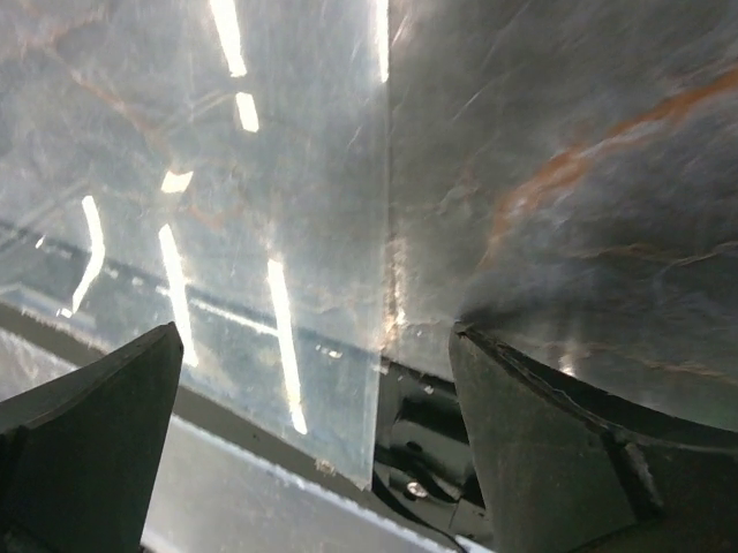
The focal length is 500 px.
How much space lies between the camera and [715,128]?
96 millimetres

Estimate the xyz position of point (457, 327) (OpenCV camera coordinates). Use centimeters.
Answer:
(2.6, 1.5, 15.1)

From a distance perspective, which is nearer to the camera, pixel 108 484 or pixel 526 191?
pixel 108 484

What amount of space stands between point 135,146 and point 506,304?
132mm

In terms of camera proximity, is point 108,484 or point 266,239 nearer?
point 108,484

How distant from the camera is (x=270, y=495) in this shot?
31.4cm

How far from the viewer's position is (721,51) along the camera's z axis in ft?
0.292

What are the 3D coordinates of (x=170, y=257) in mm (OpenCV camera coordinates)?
(-82, -8, 199)

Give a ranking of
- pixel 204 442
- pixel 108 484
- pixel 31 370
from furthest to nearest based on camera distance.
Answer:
pixel 31 370
pixel 204 442
pixel 108 484

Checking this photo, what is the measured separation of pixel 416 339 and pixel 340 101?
7.9cm

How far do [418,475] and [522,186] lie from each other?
0.445 ft

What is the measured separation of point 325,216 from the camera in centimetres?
14.8

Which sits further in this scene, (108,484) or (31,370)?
(31,370)

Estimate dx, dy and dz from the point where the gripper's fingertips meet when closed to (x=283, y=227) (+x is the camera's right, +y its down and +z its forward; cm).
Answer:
(-1.2, -3.3, 1.1)

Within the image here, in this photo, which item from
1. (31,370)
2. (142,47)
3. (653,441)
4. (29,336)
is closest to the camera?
(653,441)

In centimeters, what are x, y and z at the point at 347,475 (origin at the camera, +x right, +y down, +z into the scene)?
(-1.1, 9.8, 24.4)

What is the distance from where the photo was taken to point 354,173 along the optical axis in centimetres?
13.5

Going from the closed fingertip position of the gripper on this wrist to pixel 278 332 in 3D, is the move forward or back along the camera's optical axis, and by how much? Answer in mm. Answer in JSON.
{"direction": "forward", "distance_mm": 48}

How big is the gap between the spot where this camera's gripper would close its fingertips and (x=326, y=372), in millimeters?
55

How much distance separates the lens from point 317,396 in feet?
0.702

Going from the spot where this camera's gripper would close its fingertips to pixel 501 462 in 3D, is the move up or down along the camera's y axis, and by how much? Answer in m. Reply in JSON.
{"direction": "down", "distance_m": 0.024}

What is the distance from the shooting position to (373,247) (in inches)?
5.84

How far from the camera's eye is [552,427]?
0.088 metres

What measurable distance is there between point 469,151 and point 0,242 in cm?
27.6

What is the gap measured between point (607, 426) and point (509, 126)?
6.4 cm

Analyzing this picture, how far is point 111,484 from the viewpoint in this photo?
94 millimetres
